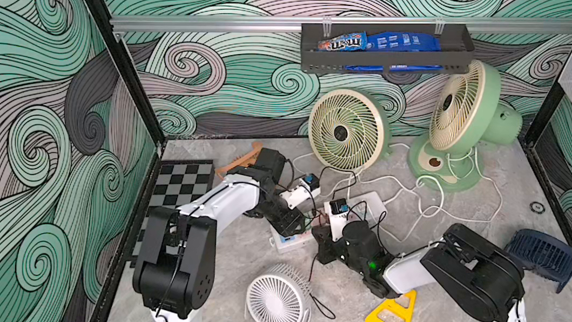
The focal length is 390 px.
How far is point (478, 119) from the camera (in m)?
0.874
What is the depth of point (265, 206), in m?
0.814
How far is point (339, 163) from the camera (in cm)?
110.2
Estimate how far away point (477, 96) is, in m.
0.873
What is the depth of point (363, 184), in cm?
112.1
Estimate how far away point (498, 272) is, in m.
0.560
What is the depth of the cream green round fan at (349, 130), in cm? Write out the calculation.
Actual size: about 24.1 cm
Opposite edges: (308, 122), (390, 139)
Size in the image = sqrt((390 - 308)^2 + (139 - 122)^2) = 84 px
Distance from the camera = focal length * actual size / size in the image = 390 * 24.1 / 84 = 111.9 cm
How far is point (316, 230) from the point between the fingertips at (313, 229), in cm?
2.7
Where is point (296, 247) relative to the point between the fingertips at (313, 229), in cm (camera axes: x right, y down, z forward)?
-4.1, 4.5, -0.5
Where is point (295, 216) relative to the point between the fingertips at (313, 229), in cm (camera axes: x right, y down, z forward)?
-3.5, -4.6, -11.4
